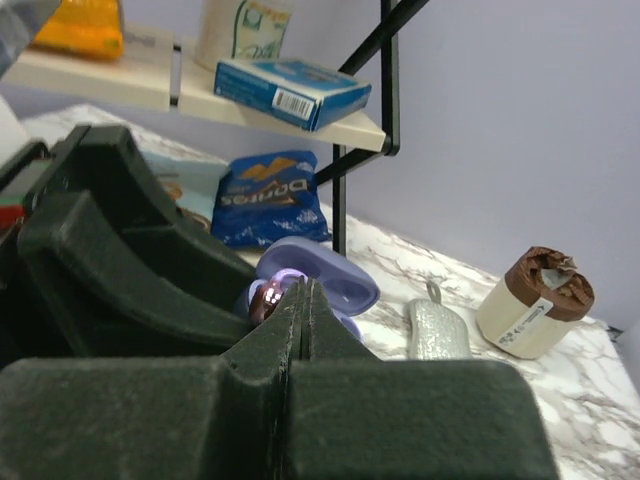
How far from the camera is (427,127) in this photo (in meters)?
0.66

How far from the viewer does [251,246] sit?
51.6cm

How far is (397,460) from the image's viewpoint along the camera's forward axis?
0.03m

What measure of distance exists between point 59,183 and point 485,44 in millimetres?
629

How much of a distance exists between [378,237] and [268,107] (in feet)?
1.34

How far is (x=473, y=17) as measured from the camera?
0.57 m

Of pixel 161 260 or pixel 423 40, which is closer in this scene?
pixel 161 260

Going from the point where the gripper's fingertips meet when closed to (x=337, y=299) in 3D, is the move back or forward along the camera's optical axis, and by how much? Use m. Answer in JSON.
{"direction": "forward", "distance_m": 0.040}

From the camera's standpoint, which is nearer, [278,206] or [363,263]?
[278,206]

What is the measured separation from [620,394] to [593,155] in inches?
14.36

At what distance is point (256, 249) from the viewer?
0.53 metres

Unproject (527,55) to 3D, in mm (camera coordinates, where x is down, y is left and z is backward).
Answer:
(-274, -301, -571)

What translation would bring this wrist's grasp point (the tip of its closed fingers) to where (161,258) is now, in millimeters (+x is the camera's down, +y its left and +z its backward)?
(-13, 59, -8)

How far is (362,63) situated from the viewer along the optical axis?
541mm

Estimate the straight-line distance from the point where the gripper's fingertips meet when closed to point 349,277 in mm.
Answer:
35

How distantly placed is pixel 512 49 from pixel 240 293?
1.949 ft

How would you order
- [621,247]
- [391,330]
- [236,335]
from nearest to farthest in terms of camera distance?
[236,335]
[391,330]
[621,247]

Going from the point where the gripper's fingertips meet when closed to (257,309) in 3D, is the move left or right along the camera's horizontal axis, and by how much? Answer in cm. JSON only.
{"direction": "left", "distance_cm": 1.9}

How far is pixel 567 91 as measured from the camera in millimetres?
579

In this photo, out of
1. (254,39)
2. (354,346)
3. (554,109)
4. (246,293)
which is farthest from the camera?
(554,109)

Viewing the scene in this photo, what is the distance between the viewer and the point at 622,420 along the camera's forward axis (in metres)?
0.54

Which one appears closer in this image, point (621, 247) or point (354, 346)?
point (354, 346)

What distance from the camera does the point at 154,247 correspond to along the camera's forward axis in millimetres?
154

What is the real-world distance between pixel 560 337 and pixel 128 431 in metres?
0.64

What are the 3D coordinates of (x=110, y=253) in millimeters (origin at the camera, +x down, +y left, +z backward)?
(3, 57, -106)

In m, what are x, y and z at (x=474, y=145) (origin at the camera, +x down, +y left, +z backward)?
(-0.161, -0.254, -0.654)

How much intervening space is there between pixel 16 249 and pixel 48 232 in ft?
0.05
